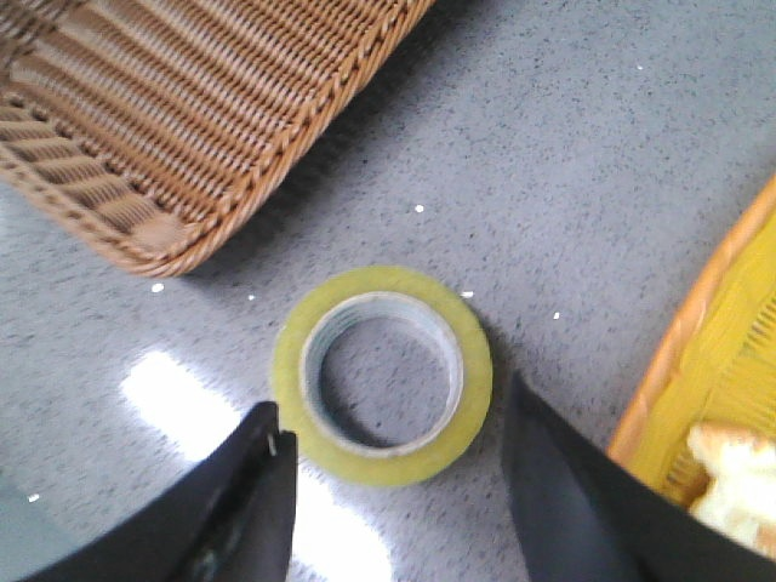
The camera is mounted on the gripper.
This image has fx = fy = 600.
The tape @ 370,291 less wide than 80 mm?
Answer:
no
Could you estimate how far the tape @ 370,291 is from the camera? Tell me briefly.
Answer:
From the viewpoint of this photo, the tape @ 370,291 is 30.7 cm away.
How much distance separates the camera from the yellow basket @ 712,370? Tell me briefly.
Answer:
The range from the camera to the yellow basket @ 712,370 is 31.3 cm.
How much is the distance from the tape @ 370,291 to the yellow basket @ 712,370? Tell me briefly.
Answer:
From the tape @ 370,291 to the yellow basket @ 712,370 it is 18.2 cm.
